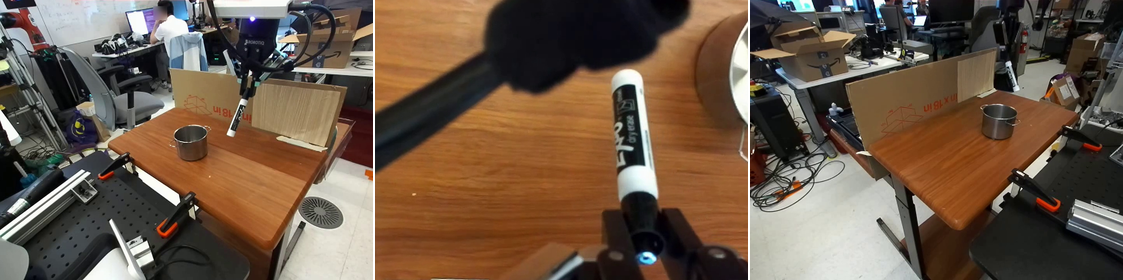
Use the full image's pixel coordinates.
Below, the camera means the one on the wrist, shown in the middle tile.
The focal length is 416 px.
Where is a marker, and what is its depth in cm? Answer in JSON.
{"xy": [632, 127], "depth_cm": 18.9}
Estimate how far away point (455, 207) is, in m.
0.334
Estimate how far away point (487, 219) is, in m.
0.338
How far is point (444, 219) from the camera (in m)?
0.335
